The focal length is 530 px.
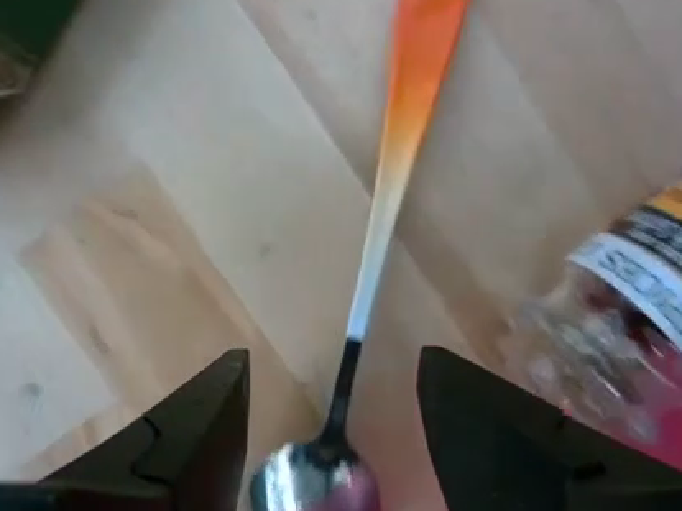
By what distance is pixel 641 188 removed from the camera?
0.141 meters

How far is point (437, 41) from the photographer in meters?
0.130

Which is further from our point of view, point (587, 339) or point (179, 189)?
point (179, 189)

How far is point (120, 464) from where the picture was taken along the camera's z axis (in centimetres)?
5.8

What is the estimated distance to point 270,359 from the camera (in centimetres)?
14.0

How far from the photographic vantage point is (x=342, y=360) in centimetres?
13.3

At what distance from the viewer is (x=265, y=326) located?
139 mm

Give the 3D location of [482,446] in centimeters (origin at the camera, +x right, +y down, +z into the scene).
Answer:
(2.1, 2.8, 8.0)

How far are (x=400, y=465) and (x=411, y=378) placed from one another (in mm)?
24

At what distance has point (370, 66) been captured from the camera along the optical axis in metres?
0.135

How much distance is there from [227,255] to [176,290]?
1.7 cm

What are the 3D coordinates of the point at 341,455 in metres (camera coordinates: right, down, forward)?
(0.000, 0.051, 0.135)

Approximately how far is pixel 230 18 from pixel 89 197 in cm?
5.8

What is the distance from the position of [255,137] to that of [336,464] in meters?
0.086

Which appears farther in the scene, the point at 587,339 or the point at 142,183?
the point at 142,183

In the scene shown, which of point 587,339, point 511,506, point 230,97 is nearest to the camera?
point 511,506

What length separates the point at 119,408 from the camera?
13.9 cm
